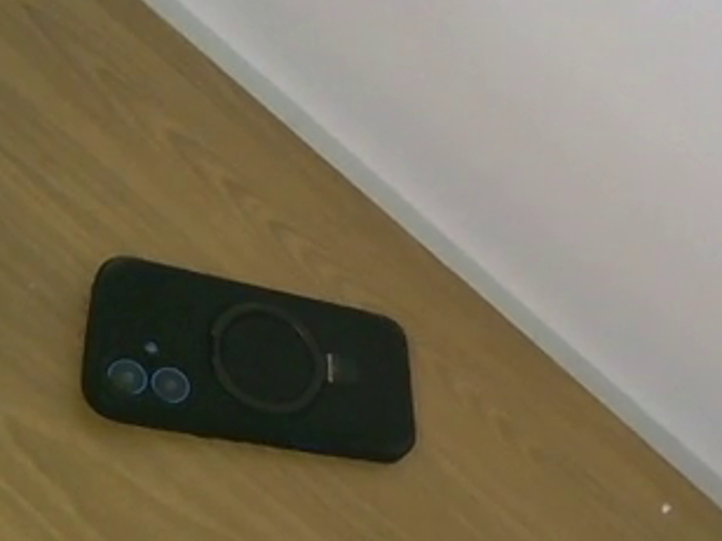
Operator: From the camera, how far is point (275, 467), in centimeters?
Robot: 39.1cm
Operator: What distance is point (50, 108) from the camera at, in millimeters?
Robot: 438mm
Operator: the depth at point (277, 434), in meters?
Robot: 0.389m
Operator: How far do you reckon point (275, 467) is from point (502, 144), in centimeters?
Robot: 20.9cm
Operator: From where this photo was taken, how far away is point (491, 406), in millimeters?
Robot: 468mm
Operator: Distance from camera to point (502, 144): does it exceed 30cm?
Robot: Yes
